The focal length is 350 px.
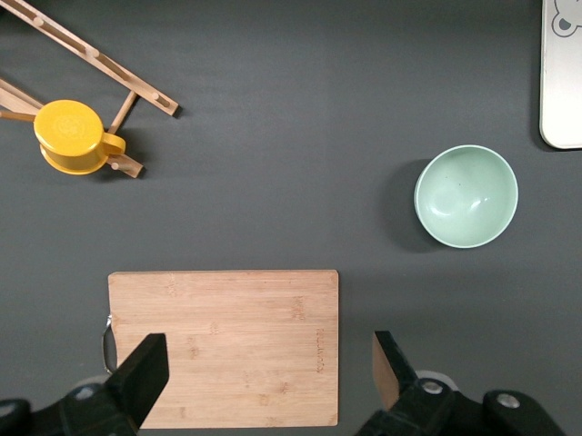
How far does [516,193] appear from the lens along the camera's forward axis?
0.451 meters

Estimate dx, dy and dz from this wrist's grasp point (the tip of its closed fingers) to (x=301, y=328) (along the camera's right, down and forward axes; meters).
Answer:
(0.021, 0.093, 0.348)

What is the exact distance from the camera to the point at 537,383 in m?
0.539

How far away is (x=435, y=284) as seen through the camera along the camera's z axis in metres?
0.521

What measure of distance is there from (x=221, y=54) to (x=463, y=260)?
455 millimetres

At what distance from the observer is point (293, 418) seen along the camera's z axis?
52.6 cm

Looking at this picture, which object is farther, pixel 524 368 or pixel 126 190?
pixel 524 368

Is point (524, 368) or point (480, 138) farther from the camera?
point (524, 368)

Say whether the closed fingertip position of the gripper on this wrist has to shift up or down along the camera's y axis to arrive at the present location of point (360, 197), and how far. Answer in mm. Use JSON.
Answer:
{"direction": "up", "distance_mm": 97}

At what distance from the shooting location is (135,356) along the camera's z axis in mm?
127

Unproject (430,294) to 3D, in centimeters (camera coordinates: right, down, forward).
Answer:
(20.3, 10.9, 52.2)

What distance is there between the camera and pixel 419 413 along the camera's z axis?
0.091 meters

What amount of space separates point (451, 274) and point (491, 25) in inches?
14.00

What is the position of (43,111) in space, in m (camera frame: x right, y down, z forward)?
(-0.275, -0.121, 0.383)

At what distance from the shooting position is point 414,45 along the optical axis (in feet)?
1.598

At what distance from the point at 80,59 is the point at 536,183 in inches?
26.33

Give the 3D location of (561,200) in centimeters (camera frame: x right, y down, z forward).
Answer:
(39.2, -3.2, 51.1)

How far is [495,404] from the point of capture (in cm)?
9.5

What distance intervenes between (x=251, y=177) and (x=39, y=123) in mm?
252

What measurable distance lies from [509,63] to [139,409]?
58.9cm

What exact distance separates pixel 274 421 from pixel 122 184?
1.362 ft

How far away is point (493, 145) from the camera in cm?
50.2

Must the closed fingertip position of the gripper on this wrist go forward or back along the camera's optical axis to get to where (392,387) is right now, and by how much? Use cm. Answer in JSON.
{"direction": "back", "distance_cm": 4.4}

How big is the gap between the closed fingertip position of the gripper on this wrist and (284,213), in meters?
0.351
